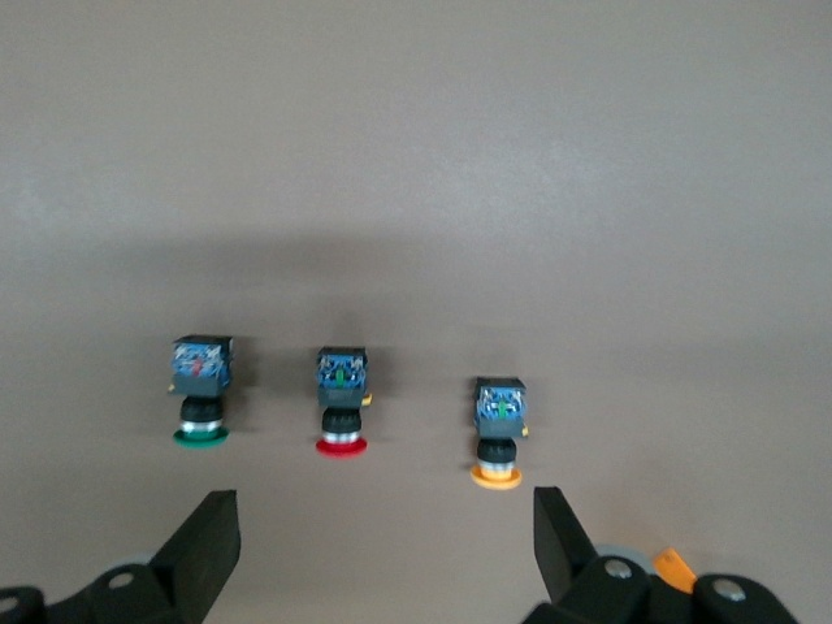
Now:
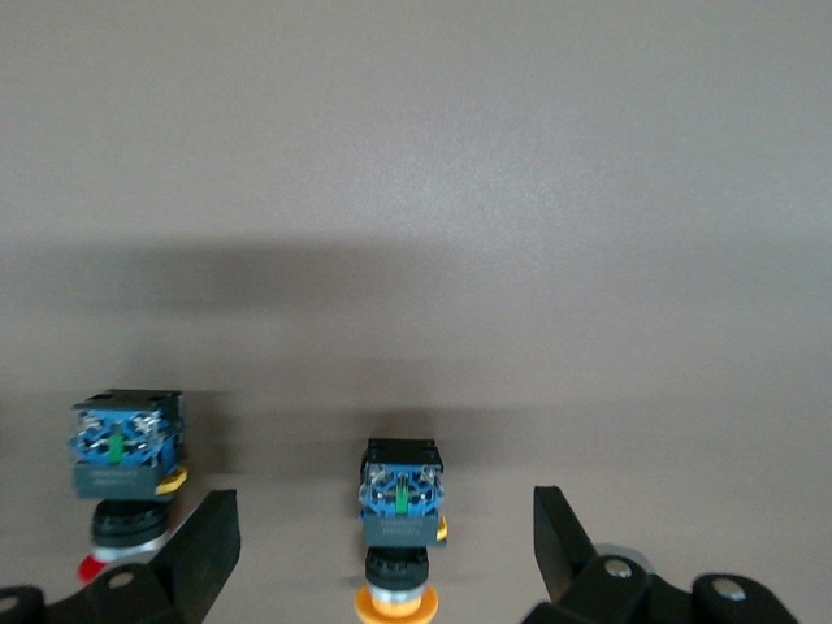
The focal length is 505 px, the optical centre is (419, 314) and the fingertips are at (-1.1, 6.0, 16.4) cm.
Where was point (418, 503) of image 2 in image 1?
[511, 412]
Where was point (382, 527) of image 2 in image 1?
[490, 426]
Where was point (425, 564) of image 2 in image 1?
[514, 449]
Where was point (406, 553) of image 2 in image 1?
[503, 441]
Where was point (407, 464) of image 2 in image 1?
[504, 387]
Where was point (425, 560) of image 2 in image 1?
[514, 446]
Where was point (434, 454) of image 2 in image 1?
[519, 383]
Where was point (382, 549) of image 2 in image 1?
[488, 439]
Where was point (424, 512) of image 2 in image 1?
[515, 418]
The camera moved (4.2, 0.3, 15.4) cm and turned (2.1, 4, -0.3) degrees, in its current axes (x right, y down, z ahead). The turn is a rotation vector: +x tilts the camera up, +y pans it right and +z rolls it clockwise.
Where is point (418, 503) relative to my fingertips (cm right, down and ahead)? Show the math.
In image 1: (511, 412)
Lens distortion: small
Without the rotation = (511, 412) rotated by (-2.1, -4, 0.3) degrees = (475, 431)
Shift in y = 431 - 503 = -72 px
Pixels from centre = 431 - 314 = 117 px
Depth = (focal length * move down - pixels from centre * move ahead) / shift = (505 * 0.3 - 117 * 15.4) / (-72) = (151.5 - 1801.8) / (-72) = -1650.3 / (-72) = 22.9 cm
Right of the camera = (x - centre x) * depth / focal length = (418 - 419) * 22.9 / 505 = 0.0 cm
Down from the camera = (y - centre y) * depth / focal length = (503 - 314) * 22.9 / 505 = 8.6 cm
Offset = (right, down, depth) - fingertips = (0.0, 8.6, 22.9) - (-1.1, 6.0, 16.4) = (1.1, 2.6, 6.5) cm
If I closed now, would that point be between the fingertips? no
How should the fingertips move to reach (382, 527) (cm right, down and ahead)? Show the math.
In image 1: (490, 426)
Lens distortion: small
Without the rotation = (490, 426) rotated by (-2.1, -4, 0.3) degrees = (454, 445)
Shift in y = 445 - 527 = -82 px
Pixels from centre = 445 - 314 = 131 px
Depth = (focal length * move down - pixels from centre * move ahead) / shift = (505 * 0.3 - 131 * 15.4) / (-82) = (151.5 - 2017.4) / (-82) = -1865.9 / (-82) = 22.8 cm
Right of the camera = (x - centre x) * depth / focal length = (382 - 419) * 22.8 / 505 = -1.7 cm
Down from the camera = (y - centre y) * depth / focal length = (527 - 314) * 22.8 / 505 = 9.6 cm
Offset = (right, down, depth) - fingertips = (-1.7, 9.6, 22.8) - (-1.1, 6.0, 16.4) = (-0.6, 3.6, 6.4) cm
If I closed now, would that point be between the fingertips? no
